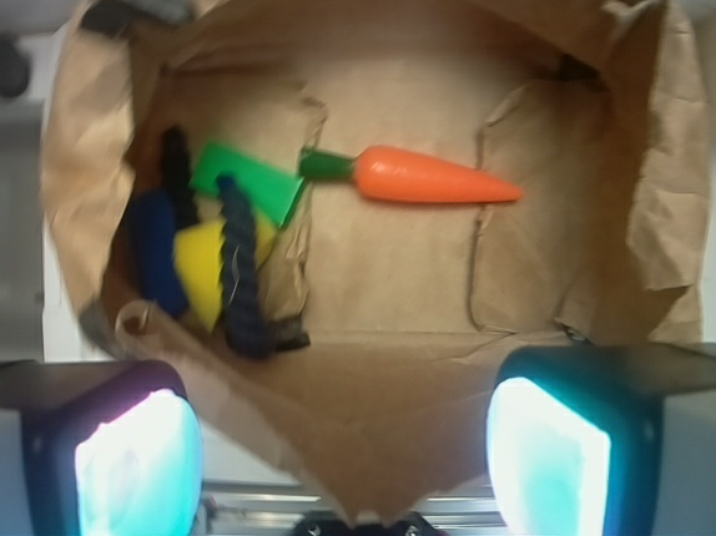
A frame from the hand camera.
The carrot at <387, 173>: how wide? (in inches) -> 1.1 inches
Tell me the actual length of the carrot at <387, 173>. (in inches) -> 5.0 inches
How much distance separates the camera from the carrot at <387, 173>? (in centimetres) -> 22.1 centimetres
